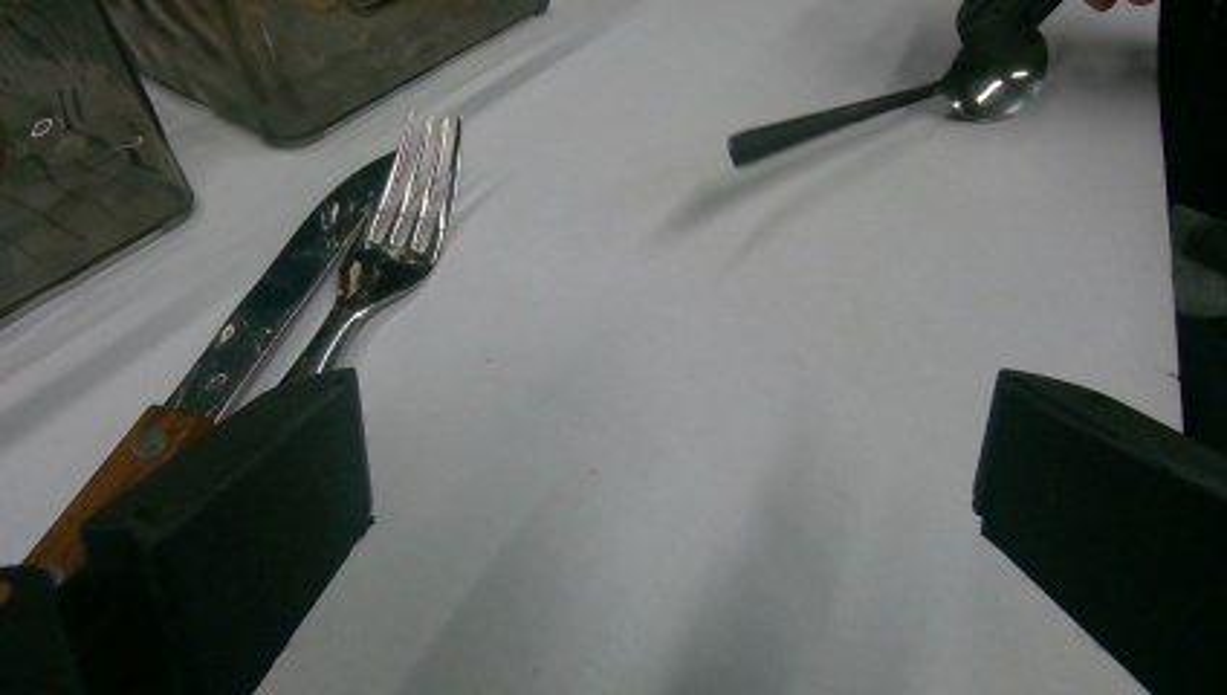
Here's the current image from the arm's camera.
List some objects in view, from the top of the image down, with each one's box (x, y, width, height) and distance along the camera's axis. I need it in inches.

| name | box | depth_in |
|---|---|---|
| translucent plastic container | [104, 0, 443, 145] | 7.2 |
| translucent plastic container | [0, 0, 191, 321] | 5.8 |
| silver metal fork | [284, 116, 179, 266] | 7.1 |
| wooden handled knife | [26, 153, 368, 429] | 6.1 |

